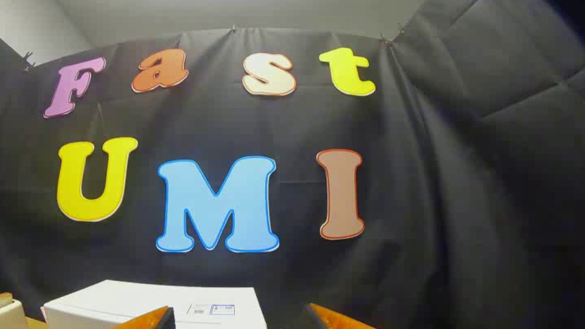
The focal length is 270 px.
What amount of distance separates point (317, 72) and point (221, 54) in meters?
0.36

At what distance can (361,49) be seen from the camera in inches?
40.24

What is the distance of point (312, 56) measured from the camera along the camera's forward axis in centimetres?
96.8

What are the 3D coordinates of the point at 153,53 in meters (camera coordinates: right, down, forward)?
(-0.516, -0.536, 0.884)

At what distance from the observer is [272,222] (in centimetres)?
71.9

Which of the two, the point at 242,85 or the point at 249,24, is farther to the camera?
the point at 249,24

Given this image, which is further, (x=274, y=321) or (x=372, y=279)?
(x=372, y=279)

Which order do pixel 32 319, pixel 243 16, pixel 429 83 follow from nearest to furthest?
pixel 32 319, pixel 429 83, pixel 243 16

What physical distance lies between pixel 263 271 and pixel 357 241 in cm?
28.8

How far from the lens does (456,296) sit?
591mm

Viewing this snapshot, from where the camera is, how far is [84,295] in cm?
34.4

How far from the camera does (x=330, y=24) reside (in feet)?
5.82

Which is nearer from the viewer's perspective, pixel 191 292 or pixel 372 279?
pixel 191 292

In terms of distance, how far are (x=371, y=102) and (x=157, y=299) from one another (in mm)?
925

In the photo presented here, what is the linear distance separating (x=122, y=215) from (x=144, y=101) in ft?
1.50

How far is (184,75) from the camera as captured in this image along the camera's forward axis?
33.77 inches

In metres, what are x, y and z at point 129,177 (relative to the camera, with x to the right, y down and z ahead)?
(-0.482, 0.030, 0.696)

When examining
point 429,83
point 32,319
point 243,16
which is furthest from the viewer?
point 243,16

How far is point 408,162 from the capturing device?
0.82m

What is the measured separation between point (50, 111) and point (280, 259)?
106.6cm

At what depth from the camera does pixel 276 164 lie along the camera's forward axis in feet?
2.55

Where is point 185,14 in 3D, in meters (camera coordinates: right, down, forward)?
(-0.736, -1.402, 1.671)

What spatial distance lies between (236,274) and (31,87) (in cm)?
127.4
